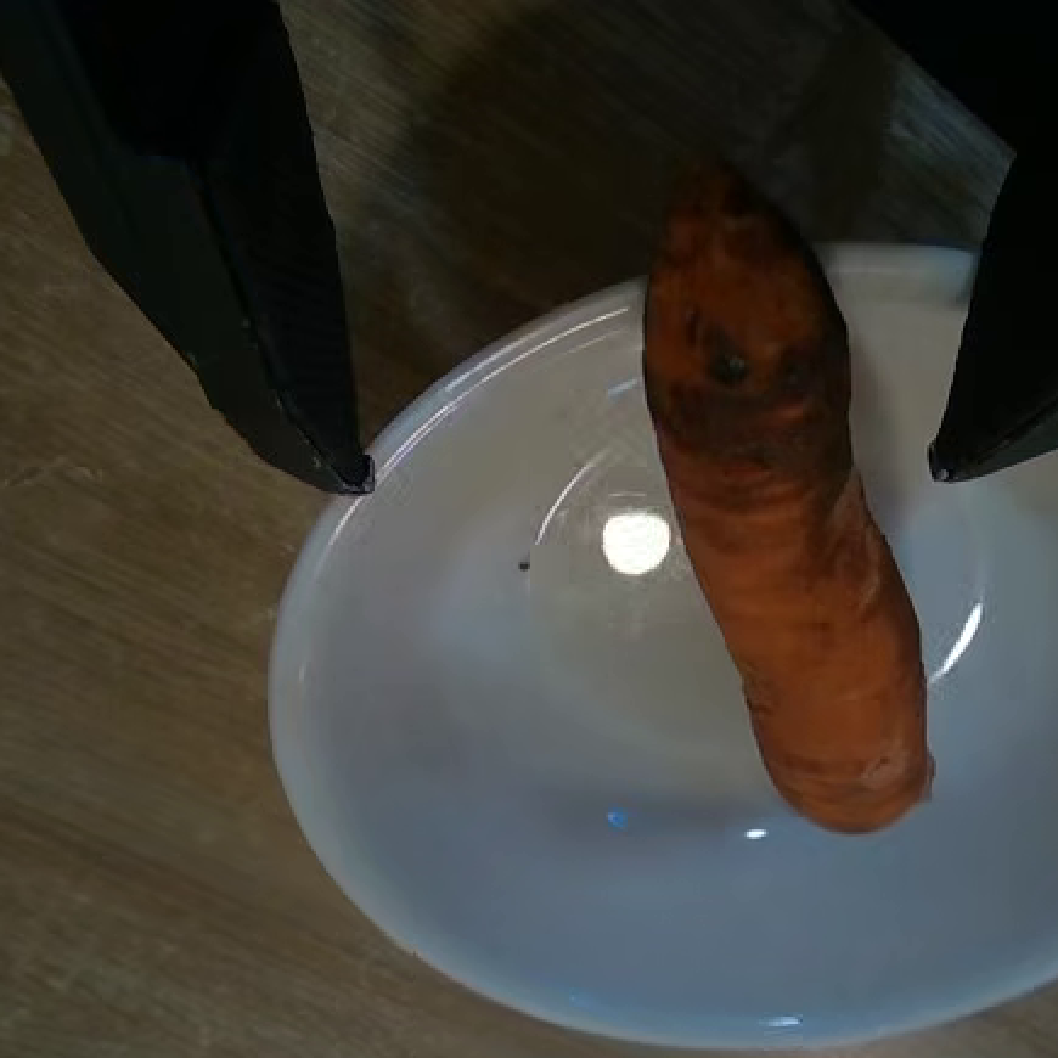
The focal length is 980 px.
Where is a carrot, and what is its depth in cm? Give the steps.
Position in the image: (789, 560)
Edges: (679, 525), (859, 481)
Apparent size = √((859 - 679)² + (525 - 481)²) = 185 px
True size ≈ 2.2 cm
Distance = focal length × true size / apparent size = 980 × 2.2 / 185 = 11.7 cm
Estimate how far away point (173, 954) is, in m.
0.265
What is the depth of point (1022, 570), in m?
0.177
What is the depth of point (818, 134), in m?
0.143
